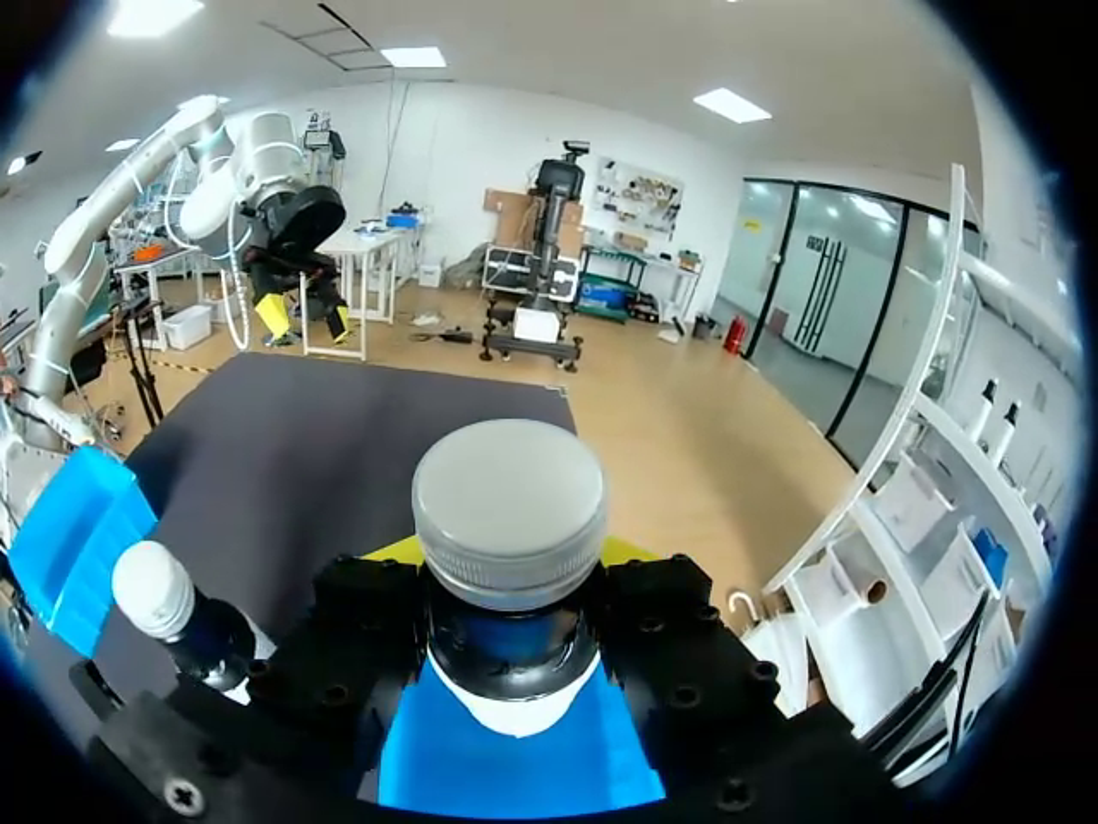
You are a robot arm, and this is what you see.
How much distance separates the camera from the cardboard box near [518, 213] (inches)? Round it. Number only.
136
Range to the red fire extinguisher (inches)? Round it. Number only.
145
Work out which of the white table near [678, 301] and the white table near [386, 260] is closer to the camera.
white table near [386, 260]
